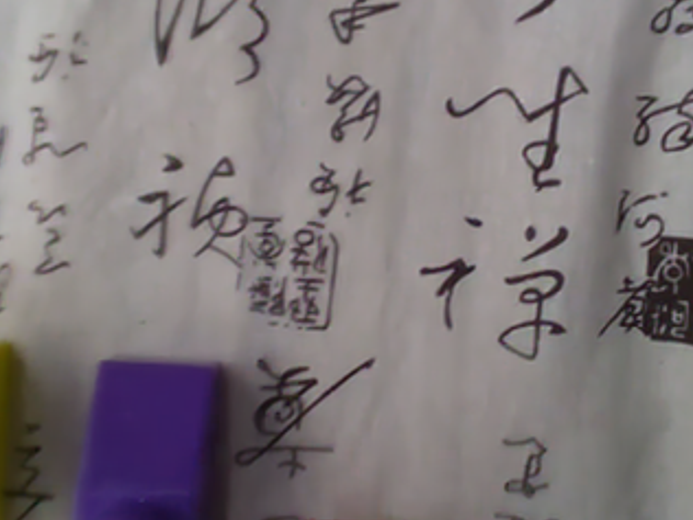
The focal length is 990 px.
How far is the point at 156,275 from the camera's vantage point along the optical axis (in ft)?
0.938

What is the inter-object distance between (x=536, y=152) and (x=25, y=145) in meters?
0.146

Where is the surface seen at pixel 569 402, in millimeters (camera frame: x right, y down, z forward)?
(64, 41, 282)

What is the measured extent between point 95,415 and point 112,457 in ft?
0.042

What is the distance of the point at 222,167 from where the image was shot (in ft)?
0.938

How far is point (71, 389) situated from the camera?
286 millimetres

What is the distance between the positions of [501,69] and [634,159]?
0.046m

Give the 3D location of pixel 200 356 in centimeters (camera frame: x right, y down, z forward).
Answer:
(-4.2, 2.8, 28.6)

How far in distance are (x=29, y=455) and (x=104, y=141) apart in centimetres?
9.2

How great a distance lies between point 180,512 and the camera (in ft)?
0.818

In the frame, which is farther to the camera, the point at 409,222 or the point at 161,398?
the point at 409,222

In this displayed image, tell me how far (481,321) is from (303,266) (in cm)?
5.4

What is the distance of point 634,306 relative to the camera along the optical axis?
0.283m

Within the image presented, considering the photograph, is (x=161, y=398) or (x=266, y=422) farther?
(x=266, y=422)

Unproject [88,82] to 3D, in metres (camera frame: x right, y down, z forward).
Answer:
(-0.073, -0.050, 0.286)

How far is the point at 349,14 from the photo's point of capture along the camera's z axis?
11.24 inches

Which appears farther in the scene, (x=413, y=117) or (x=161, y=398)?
(x=413, y=117)

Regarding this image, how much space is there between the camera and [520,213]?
11.12 inches

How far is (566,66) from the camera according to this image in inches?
11.15

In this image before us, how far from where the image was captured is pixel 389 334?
0.285 metres

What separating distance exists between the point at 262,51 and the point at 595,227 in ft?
0.353
